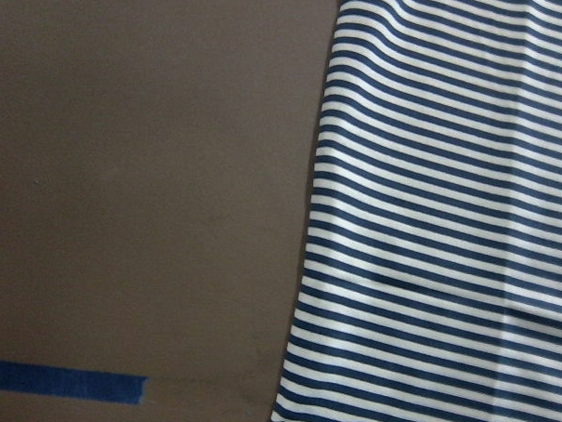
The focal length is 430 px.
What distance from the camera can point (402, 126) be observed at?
188 mm

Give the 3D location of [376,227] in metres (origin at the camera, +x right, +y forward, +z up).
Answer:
(0.040, 0.179, -0.007)

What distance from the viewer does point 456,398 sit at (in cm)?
16.8

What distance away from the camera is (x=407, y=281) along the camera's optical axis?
17.4 cm

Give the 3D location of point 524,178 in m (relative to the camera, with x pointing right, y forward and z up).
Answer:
(0.106, 0.187, 0.014)

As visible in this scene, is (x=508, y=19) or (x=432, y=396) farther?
(x=508, y=19)

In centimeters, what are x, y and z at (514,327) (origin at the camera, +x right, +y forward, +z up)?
(9.5, 17.4, -4.8)

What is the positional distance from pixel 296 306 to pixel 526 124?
131 mm

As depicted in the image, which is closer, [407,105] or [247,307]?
[247,307]

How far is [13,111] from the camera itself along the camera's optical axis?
17.5 centimetres

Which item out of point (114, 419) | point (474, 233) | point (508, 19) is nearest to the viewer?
point (114, 419)

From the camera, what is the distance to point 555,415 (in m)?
0.170

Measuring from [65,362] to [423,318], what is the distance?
13.8 centimetres

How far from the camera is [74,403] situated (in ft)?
0.520

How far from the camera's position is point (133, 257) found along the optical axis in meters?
0.169

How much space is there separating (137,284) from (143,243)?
1.6 cm

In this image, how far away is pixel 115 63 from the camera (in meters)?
0.181

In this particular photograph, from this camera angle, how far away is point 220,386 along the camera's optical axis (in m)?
0.163

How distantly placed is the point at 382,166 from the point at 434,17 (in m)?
0.078

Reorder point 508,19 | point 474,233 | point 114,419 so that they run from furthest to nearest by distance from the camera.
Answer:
point 508,19 > point 474,233 > point 114,419

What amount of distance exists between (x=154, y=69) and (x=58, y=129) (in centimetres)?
4.6

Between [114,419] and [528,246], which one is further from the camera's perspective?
[528,246]
